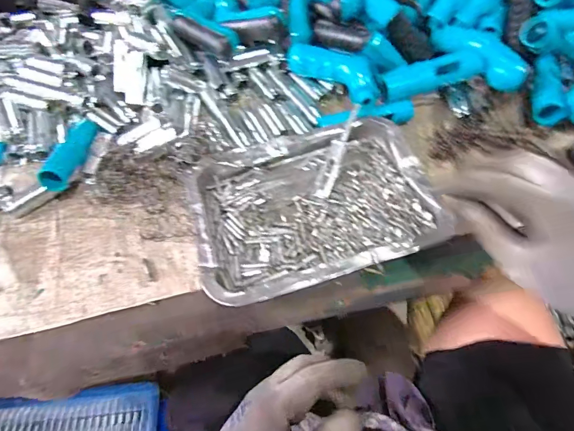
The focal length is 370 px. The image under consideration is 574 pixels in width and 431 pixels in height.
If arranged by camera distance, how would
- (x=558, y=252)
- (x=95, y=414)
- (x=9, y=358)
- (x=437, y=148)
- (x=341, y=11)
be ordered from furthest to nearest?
1. (x=95, y=414)
2. (x=341, y=11)
3. (x=437, y=148)
4. (x=9, y=358)
5. (x=558, y=252)

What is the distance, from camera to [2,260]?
15.69 inches

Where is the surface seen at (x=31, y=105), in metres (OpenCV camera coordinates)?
(-0.342, -0.147, 0.488)

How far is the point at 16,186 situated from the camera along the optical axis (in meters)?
0.46

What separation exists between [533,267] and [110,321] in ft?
1.20

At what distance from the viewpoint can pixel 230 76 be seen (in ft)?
1.74

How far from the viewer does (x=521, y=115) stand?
1.487 feet

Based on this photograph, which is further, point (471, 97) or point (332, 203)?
point (471, 97)

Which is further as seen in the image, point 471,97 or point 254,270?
point 471,97

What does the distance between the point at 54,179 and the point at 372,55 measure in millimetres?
418

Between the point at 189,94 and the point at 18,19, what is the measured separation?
12.80 inches

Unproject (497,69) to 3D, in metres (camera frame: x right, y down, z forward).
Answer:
(0.252, -0.175, 0.438)

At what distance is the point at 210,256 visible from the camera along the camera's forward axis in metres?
0.36

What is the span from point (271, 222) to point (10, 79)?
444 millimetres

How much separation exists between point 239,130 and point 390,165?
0.640 feet

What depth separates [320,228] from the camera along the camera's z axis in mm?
396

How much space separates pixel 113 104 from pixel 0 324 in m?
0.31

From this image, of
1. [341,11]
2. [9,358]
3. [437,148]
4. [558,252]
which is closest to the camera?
[558,252]

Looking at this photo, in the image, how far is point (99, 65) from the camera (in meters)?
0.54

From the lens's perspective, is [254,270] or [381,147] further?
[381,147]

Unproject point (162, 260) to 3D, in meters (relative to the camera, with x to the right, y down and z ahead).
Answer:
(-0.133, 0.048, 0.389)

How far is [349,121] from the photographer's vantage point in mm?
439

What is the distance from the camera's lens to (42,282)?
385mm
